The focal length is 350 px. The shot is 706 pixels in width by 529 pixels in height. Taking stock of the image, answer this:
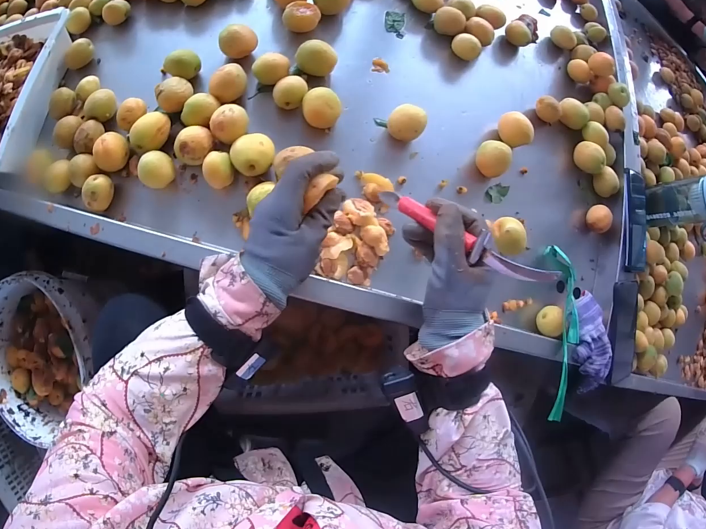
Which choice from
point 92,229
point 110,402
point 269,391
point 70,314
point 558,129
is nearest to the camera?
point 110,402

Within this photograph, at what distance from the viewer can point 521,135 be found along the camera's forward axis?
16.38 inches

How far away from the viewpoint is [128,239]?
1.054ft

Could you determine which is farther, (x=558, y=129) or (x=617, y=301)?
(x=558, y=129)

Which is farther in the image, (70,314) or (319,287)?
(70,314)

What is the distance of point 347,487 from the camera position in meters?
0.388

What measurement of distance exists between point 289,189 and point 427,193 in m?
0.218

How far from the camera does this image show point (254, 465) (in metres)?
0.377

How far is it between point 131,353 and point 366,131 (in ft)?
1.201

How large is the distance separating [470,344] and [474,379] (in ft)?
0.122

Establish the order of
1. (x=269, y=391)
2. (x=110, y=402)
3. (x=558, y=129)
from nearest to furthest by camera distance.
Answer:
(x=110, y=402), (x=558, y=129), (x=269, y=391)

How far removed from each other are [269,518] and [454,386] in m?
0.197

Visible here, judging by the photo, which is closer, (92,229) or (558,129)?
(92,229)

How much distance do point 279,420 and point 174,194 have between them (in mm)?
638

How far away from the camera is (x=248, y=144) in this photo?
1.176 feet

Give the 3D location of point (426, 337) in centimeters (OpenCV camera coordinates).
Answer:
(6.7, 6.6, 30.8)

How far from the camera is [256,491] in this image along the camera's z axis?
267mm

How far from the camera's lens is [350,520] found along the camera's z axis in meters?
0.249

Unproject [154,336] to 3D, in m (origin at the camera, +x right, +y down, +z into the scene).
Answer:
(-0.175, 0.062, 0.269)

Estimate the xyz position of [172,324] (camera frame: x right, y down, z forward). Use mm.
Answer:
(-158, 51, 275)

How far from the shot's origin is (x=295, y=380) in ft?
2.068

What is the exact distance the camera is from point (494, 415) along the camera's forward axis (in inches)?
11.57

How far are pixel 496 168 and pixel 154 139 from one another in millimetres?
423
